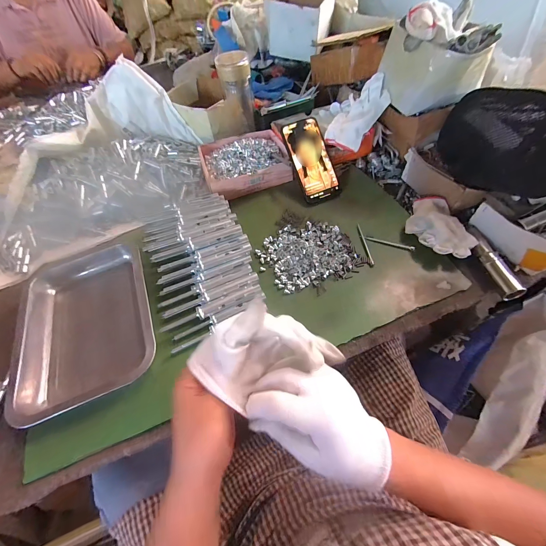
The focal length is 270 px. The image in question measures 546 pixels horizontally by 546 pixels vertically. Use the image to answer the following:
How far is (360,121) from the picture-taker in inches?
20.06

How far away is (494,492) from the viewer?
251 mm

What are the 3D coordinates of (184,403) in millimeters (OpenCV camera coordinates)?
(-79, 117, 240)

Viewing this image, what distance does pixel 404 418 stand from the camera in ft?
1.371

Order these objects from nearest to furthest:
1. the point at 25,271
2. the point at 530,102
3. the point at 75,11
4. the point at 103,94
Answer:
the point at 530,102 → the point at 25,271 → the point at 103,94 → the point at 75,11

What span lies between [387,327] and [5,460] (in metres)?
0.520

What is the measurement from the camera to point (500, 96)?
1.332 ft

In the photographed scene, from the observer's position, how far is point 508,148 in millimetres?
414

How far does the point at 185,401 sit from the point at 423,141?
57.2 cm

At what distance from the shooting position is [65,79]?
0.921m

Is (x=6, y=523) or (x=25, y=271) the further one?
(x=6, y=523)

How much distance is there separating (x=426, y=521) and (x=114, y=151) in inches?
29.68

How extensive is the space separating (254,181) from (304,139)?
12.7 centimetres

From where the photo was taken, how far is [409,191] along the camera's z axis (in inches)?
20.55

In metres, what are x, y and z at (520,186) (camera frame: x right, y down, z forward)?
(0.384, -0.135, 0.417)

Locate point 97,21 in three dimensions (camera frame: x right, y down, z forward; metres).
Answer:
(-0.676, -0.971, 1.035)

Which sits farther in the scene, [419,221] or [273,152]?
[273,152]

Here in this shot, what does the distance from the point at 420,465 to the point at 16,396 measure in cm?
47.2

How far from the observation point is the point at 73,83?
36.68 inches

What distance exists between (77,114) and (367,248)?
0.869 meters

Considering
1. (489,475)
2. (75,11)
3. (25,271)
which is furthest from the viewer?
(75,11)

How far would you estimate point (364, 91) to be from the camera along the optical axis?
529mm

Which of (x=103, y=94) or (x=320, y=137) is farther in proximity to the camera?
(x=103, y=94)
